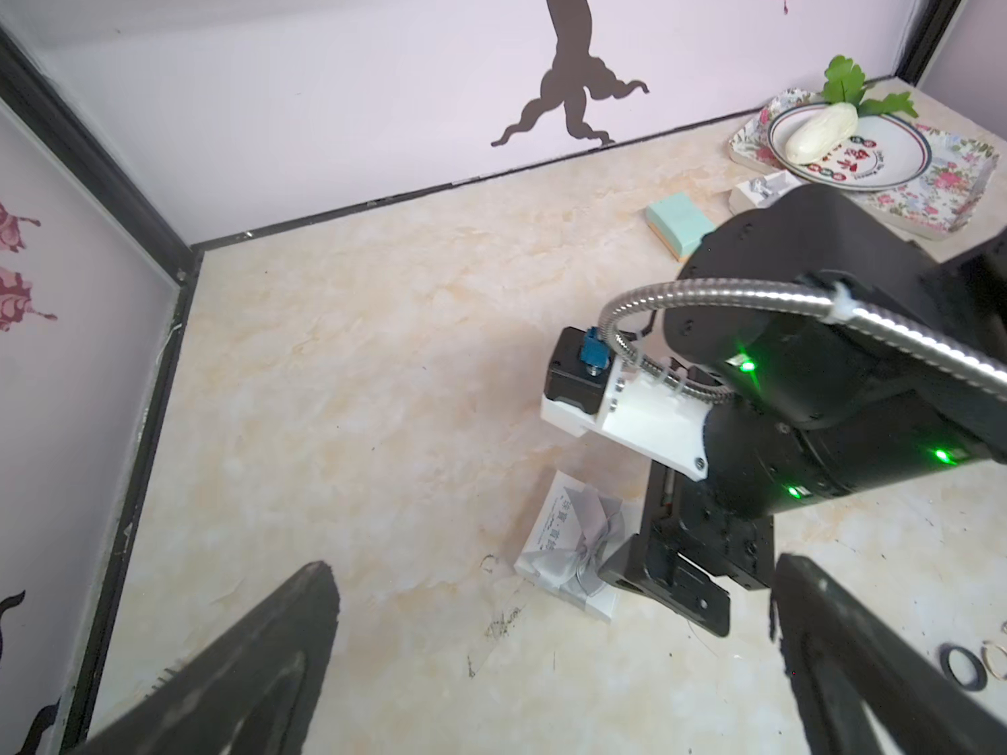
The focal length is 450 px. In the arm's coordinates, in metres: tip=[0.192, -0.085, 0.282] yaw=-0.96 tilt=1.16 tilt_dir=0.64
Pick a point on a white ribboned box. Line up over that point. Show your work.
White ribboned box: pixel (586, 523)
Going straight down, the gripper lands at: (582, 688)
Error right in the image ≈ 0.009 m
Error up in the image ≈ 0.089 m
Image right, in the arm's axes = (cos(yaw), sin(yaw)) = (cos(-0.96), sin(-0.96)) = (0.574, -0.819)
Image up, in the arm's axes = (-sin(yaw), cos(yaw)) = (0.819, 0.574)
Move = error right × image right + error up × image up = 0.009 × (0.574, -0.819) + 0.089 × (0.819, 0.574) = (0.078, 0.044) m
Target = tip + move = (0.192, -0.085) + (0.078, 0.044) = (0.270, -0.041) m
Distance to move = √(0.078² + 0.044²) = 0.090 m
Lined up to begin with (within 0.02 m)? 0.090 ≥ 0.02, so no
